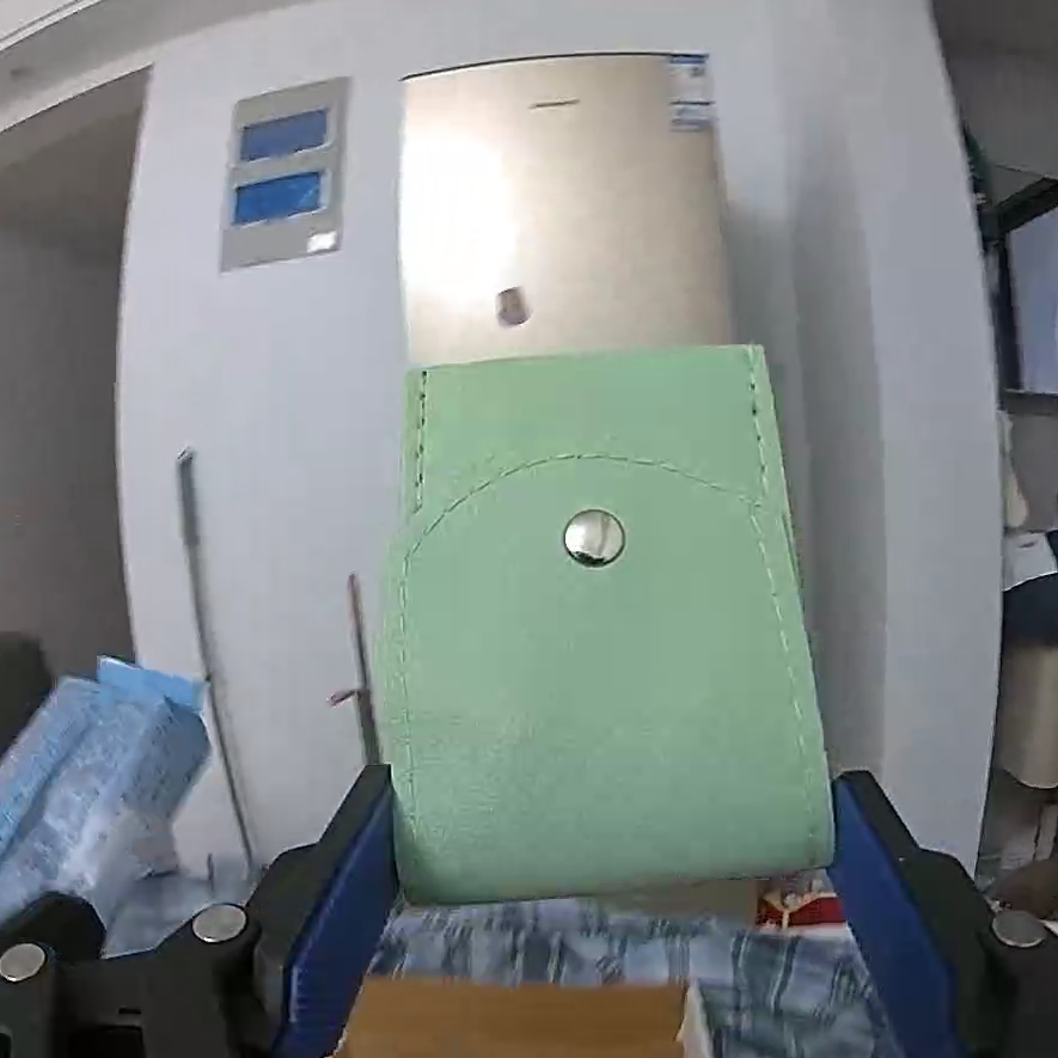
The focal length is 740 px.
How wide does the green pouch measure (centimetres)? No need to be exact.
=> 7
